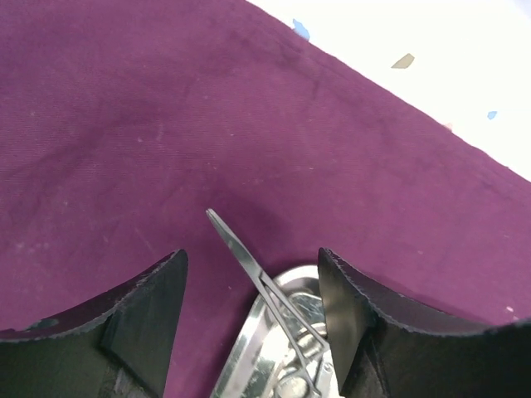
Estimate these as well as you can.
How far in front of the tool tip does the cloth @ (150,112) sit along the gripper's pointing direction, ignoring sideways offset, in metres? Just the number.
0.058
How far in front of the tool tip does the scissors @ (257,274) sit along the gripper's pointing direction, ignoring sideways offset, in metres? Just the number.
0.010
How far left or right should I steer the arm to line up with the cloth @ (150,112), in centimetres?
left: 5.1
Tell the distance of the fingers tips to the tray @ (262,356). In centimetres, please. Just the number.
7.9
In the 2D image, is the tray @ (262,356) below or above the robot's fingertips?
below
